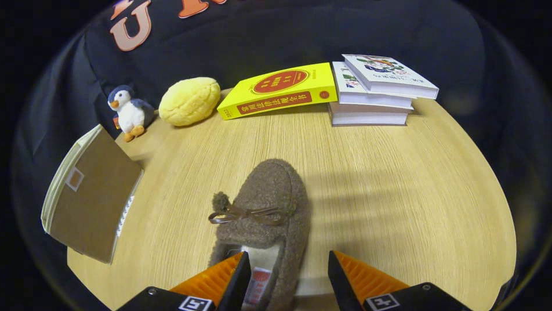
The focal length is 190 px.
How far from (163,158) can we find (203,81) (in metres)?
0.239

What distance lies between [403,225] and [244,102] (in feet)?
1.260

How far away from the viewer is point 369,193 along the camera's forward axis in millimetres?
224

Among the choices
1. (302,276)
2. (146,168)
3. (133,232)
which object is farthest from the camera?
(146,168)

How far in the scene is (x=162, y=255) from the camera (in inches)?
8.62

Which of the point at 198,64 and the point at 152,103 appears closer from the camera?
the point at 198,64

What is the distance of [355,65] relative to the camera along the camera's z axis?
0.349m

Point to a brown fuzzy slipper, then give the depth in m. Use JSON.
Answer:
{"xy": [267, 217], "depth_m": 0.165}

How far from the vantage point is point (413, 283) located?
12.1 centimetres

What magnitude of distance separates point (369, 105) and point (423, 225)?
0.833 ft

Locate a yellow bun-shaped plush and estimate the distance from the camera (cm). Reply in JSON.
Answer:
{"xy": [189, 101], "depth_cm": 41.2}

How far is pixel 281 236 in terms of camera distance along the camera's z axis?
0.504ft

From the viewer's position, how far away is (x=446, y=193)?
18.7cm

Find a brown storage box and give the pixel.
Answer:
(92,198)

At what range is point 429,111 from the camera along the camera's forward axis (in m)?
0.336

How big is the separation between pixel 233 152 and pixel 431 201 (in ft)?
1.110

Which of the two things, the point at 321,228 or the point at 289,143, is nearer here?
the point at 321,228

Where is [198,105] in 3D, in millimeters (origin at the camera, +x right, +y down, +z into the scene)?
(-190, -143, 426)

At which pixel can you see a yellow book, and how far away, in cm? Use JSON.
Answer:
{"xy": [280, 90], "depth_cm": 37.1}

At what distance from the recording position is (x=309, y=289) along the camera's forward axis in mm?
154

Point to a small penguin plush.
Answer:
[130,111]

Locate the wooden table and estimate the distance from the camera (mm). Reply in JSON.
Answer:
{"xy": [405, 195], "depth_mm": 206}

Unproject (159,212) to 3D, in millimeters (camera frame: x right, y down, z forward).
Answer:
(-215, 108, 285)
